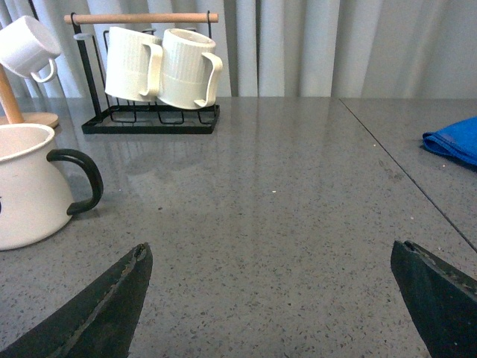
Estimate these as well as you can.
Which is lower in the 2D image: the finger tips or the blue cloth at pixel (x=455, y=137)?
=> The finger tips.
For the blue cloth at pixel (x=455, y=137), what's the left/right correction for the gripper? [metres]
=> Right by 0.287 metres.
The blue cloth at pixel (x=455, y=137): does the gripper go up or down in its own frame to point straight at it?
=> Down.
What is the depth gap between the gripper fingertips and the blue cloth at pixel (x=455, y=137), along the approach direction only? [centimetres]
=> Roughly 30.5 centimetres.
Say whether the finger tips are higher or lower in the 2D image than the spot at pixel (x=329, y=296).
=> Higher.
